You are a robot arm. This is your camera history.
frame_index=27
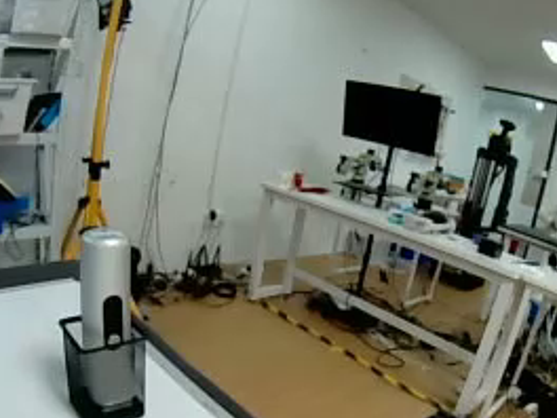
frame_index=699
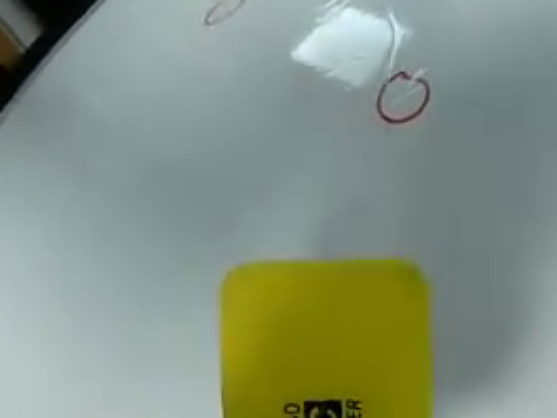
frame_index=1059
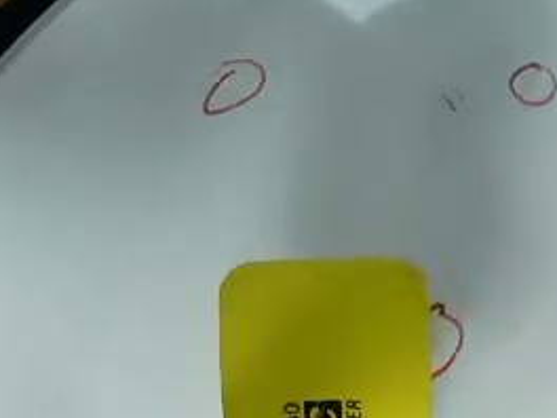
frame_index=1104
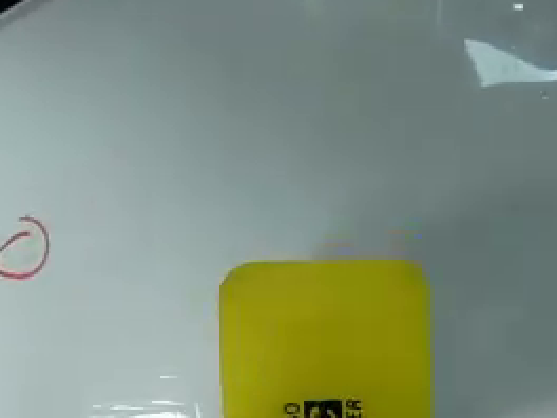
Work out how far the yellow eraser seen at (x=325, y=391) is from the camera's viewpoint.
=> 0.3 ft
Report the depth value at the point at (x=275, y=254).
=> 0.5 ft
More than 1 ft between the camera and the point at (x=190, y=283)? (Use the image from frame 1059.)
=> nope
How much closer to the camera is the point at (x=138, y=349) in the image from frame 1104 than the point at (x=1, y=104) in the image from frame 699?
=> 0.7 ft
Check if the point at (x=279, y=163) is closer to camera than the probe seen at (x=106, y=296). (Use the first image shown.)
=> nope
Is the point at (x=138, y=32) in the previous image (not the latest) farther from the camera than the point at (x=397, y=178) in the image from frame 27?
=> nope
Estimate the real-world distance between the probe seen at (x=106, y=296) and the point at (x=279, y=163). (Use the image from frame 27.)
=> 10.1 ft
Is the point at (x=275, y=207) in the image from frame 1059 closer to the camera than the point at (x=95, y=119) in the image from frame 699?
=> yep
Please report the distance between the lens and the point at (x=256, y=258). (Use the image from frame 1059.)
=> 0.7 ft
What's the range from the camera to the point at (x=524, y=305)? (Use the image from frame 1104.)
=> 0.5 ft
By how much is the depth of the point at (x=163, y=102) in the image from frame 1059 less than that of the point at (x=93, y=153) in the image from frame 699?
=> 0.2 ft
